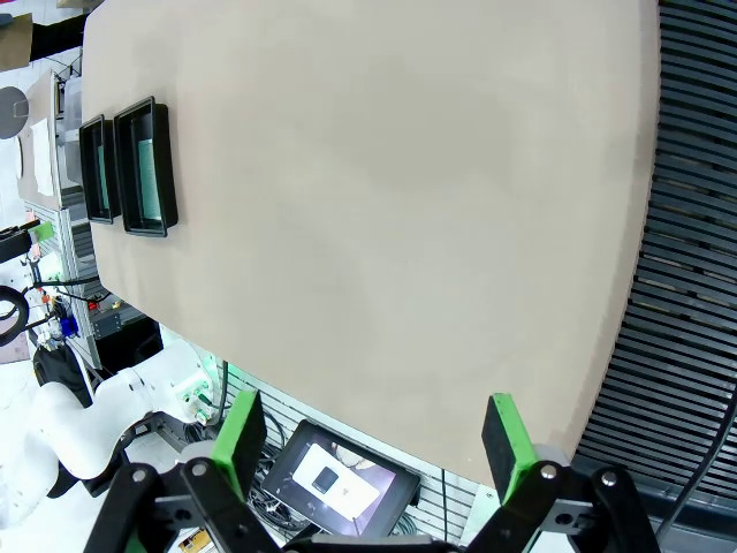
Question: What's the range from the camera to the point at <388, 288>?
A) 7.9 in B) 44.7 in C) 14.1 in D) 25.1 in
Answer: C)

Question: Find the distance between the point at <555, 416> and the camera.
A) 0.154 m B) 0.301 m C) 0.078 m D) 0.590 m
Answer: B)

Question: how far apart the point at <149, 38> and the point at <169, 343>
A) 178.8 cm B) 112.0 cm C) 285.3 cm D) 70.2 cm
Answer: D)

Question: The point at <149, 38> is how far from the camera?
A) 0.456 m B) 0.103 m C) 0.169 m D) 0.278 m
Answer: A)

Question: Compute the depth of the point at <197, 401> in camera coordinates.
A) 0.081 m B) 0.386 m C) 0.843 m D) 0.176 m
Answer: C)

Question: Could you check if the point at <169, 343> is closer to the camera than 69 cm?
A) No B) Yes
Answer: A)

